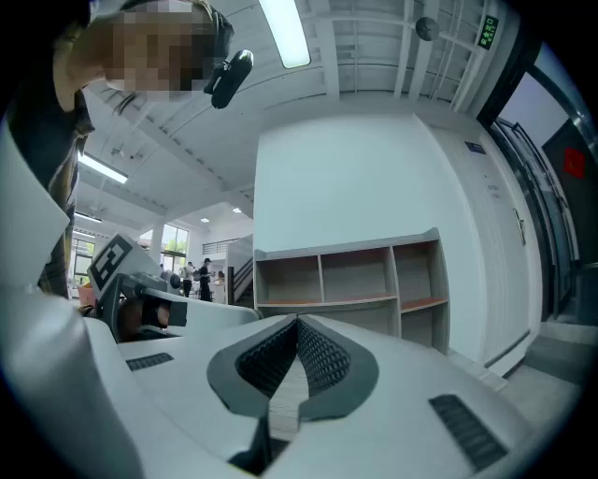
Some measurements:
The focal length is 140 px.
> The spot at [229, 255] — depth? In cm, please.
~439.0 cm
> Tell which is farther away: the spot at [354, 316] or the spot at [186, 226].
The spot at [186, 226]
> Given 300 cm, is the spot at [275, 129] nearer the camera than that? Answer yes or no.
Yes
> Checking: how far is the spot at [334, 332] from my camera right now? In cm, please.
~7.7 cm
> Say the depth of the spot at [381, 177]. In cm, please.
~74.1 cm
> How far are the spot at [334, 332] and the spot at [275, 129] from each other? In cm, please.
~149.9 cm
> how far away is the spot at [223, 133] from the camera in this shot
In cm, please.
~137.3 cm
